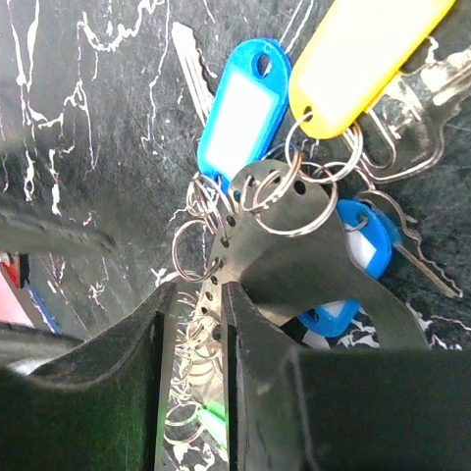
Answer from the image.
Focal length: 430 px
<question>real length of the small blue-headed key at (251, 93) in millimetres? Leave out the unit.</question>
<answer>46</answer>
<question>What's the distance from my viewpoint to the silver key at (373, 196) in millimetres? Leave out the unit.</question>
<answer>104</answer>
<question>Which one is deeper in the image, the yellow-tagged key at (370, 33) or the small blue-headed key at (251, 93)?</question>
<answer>small blue-headed key</answer>
